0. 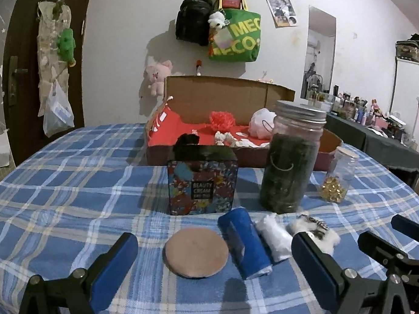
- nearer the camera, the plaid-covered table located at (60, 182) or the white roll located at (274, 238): the white roll
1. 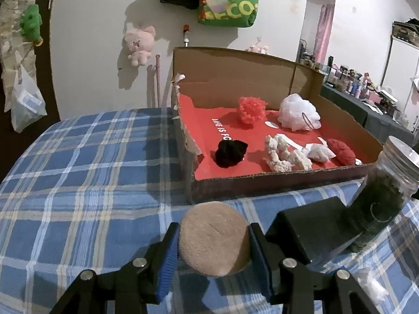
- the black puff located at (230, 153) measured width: 36 millimeters
